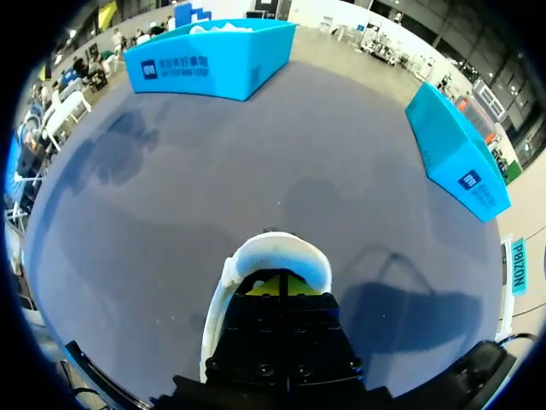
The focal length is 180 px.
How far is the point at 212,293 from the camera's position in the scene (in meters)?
0.158

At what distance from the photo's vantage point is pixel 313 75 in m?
0.390

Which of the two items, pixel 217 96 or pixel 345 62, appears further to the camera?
pixel 345 62

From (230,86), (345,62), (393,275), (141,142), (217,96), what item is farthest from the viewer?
(345,62)

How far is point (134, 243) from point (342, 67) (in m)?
0.754

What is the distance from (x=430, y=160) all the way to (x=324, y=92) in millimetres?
289

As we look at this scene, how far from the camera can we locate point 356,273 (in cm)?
19.1

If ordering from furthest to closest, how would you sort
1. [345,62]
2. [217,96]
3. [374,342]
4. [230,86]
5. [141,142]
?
[345,62] > [217,96] > [230,86] > [141,142] > [374,342]

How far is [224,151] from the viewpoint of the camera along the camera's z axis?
9.12 inches

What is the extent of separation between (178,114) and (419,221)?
1.532 ft

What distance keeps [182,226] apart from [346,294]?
202mm

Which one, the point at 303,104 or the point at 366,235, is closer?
the point at 366,235

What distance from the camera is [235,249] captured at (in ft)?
0.595

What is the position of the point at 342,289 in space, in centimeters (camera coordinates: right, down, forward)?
(6.5, 9.0, 18.1)

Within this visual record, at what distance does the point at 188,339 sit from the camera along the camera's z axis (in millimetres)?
131

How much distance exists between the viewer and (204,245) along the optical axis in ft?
0.582

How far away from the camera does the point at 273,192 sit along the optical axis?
0.217m

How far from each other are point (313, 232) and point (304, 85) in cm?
34.9

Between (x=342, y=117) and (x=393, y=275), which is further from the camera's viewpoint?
(x=342, y=117)

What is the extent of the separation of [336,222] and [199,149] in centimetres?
21.2

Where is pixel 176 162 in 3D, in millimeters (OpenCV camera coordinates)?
(-152, -66, 213)

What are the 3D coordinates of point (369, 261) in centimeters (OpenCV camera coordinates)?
(10.6, 6.4, 20.0)

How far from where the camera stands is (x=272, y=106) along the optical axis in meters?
0.291
